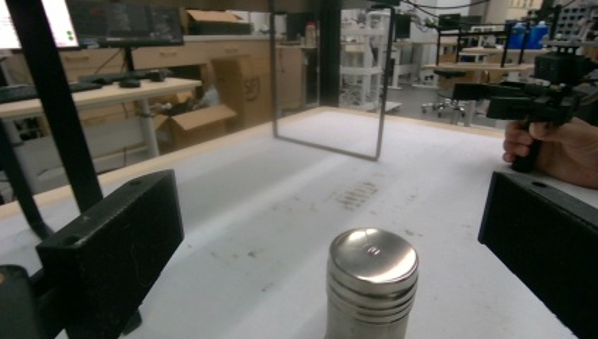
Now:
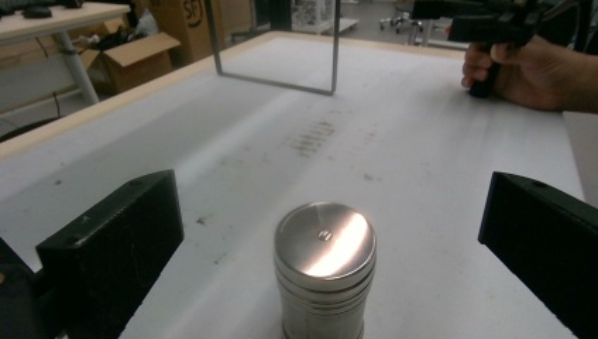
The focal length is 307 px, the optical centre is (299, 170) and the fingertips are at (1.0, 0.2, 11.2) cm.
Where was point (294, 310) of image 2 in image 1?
[340, 318]
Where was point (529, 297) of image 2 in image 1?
out of view
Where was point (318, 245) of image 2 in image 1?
[367, 257]
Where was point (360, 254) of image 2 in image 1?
[403, 267]
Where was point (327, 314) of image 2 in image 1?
[372, 322]
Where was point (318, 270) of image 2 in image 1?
[366, 274]
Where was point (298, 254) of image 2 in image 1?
[349, 262]
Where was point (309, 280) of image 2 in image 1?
[358, 282]
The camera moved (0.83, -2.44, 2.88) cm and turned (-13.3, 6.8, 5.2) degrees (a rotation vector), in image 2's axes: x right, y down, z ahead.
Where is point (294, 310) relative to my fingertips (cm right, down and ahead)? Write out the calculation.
Same point in image 1: (340, 318)
Lens distortion: small
Without the rotation = (340, 318) rotated by (13.3, -6.8, -5.2) degrees = (311, 234)
Shift in y = 234 − 310 = -76 px
Pixels from centre = 234 − 170 = 64 px
Depth = (focal length × move down − pixels from centre × move ahead) ÷ shift = (307 × (-2.44) − 64 × 2.88) ÷ (-76) = (-749.08 − 184.32) ÷ (-76) = -933.4 ÷ (-76) = 12.3 cm
Right of the camera = (x − centre x) × depth ÷ focal length = (294 − 299) × 12.3 ÷ 307 = -0.2 cm
Down from the camera = (y − centre y) × depth ÷ focal length = (310 − 170) × 12.3 ÷ 307 = 5.6 cm
Offset = (right, down, depth) − fingertips = (-0.2, 5.6, 12.3) − (1.0, 0.2, 11.2) = (-1.2, 5.4, 1.1) cm
Is that point where the fingertips would close? no
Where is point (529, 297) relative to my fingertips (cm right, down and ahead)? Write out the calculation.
Same point in image 1: out of view, so can't triangulate
Depth by eye ≈ 18.0 cm
Right of the camera = (x − centre x) × depth ÷ focal length = (529 − 299) × 18.0 ÷ 307 = 13.5 cm
Down from the camera = (y − centre y) × depth ÷ focal length = (297 − 170) × 18.0 ÷ 307 = 7.4 cm
Offset = (right, down, depth) − fingertips = (13.5, 7.4, 18.0) − (1.0, 0.2, 11.2) = (12.5, 7.2, 6.8) cm
Is that point where the fingertips would close? no
